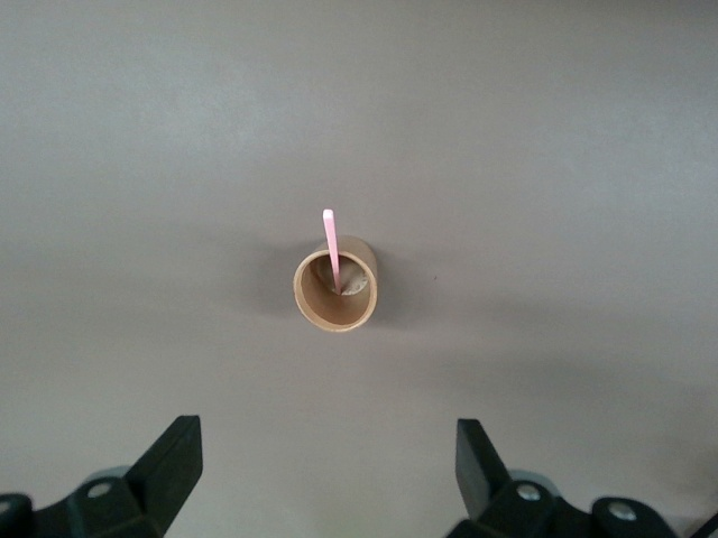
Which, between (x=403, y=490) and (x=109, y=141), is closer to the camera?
(x=109, y=141)

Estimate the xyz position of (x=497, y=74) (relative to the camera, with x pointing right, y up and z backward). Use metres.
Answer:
(0.155, 0.224, -0.492)

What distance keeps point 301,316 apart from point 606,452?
44.7cm

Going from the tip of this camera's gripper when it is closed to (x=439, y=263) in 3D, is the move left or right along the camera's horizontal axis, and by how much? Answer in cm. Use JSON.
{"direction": "right", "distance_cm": 10.6}

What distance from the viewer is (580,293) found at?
537mm

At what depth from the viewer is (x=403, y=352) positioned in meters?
0.56

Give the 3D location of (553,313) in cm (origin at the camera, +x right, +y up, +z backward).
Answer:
(24.1, -5.3, -54.3)

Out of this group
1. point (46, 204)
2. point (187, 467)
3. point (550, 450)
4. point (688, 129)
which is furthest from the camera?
point (550, 450)

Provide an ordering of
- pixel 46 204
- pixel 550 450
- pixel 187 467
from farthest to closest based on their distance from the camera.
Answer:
1. pixel 550 450
2. pixel 46 204
3. pixel 187 467

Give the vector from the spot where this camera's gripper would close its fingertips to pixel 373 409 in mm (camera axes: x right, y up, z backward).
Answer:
(26, -126, -414)

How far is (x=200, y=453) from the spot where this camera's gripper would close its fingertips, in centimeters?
4.8

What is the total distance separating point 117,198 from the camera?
535mm

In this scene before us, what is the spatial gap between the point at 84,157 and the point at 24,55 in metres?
0.13

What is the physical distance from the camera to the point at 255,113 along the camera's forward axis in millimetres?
510

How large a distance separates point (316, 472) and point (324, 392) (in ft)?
0.40

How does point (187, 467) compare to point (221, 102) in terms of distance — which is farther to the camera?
point (221, 102)

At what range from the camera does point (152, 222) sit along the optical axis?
539mm

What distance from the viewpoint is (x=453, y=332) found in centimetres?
55.3

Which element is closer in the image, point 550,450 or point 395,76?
point 395,76

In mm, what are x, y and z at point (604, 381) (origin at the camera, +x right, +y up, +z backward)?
(314, -144, -559)

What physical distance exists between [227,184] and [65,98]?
0.22 meters

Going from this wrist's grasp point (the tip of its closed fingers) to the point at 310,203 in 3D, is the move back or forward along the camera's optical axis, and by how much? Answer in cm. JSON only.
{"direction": "forward", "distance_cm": 36.4}

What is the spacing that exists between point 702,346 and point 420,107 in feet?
1.53

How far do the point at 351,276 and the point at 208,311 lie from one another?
0.19 metres

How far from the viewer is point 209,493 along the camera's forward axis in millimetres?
613

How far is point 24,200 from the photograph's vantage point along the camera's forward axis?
540mm

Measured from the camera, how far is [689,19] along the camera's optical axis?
0.47 m
